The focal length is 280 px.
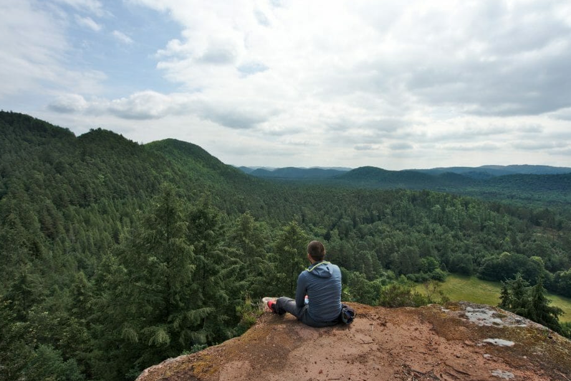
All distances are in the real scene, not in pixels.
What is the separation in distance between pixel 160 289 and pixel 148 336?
174 centimetres

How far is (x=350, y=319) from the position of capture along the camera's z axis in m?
5.95

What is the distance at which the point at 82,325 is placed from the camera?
86.2ft

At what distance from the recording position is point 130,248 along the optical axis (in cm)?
1254

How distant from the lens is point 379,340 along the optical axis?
5.41m

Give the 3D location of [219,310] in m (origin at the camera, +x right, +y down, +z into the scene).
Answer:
(-3.30, 6.06, 13.96)

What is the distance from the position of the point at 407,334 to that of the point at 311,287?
7.25ft

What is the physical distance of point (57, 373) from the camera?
56.1ft

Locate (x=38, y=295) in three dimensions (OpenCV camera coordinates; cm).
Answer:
(-2471, 1066, 2854)

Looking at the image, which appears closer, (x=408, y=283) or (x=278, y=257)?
(x=278, y=257)

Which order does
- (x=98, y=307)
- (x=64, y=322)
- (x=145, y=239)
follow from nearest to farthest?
(x=145, y=239)
(x=98, y=307)
(x=64, y=322)

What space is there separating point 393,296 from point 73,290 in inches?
1283

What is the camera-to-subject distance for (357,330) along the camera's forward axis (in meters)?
5.76

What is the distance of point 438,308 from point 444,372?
9.05ft

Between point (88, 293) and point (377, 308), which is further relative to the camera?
point (88, 293)

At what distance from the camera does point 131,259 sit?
12.4 m

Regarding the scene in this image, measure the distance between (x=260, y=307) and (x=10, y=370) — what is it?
1635 centimetres

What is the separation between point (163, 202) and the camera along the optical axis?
39.9ft

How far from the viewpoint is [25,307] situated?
27.1 m

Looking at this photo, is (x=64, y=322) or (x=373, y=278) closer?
(x=64, y=322)

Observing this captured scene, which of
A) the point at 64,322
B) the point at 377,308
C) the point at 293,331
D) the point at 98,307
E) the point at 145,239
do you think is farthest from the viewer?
the point at 64,322

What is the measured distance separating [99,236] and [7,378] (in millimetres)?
68362

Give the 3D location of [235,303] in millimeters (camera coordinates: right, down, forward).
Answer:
(-2741, 6294, 15351)
